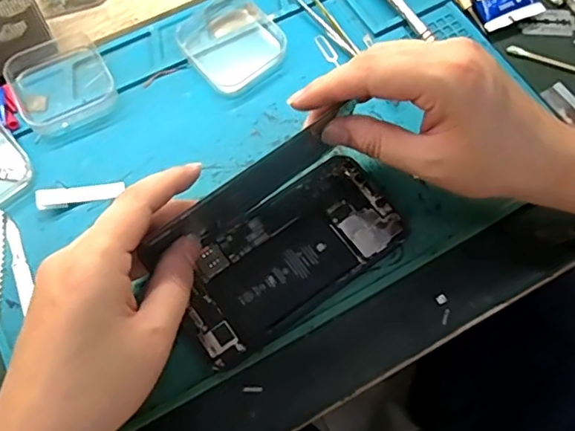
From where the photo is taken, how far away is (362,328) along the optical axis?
0.327 meters

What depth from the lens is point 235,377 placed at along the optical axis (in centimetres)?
31.4

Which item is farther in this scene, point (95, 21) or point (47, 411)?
point (95, 21)

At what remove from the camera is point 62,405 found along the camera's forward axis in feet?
0.760

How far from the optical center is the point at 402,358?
0.322 metres

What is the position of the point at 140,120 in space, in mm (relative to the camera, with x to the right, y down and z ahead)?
(-99, -64, 376)

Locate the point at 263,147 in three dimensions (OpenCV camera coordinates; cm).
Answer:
(-1.6, -4.5, 37.1)

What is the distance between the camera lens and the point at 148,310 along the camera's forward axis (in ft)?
0.855

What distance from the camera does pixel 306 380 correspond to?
317mm

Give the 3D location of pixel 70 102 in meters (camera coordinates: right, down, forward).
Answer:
(-0.147, -0.077, 0.378)

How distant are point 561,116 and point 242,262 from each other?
0.788 feet

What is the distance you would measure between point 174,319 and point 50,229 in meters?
0.131

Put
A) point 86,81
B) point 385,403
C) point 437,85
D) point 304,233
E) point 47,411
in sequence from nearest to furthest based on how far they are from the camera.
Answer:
point 47,411, point 437,85, point 304,233, point 86,81, point 385,403

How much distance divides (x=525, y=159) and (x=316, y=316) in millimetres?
142

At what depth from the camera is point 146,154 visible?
14.48 inches

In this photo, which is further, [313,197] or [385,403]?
[385,403]

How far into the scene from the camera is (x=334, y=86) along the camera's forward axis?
0.931 feet

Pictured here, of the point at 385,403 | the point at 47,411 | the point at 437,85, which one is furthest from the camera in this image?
the point at 385,403

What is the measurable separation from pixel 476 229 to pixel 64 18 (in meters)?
0.331

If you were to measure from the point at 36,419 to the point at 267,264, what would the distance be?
0.147m

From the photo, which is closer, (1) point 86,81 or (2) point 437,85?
(2) point 437,85

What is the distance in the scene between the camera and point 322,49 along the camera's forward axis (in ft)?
1.316

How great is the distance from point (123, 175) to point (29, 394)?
0.530 feet
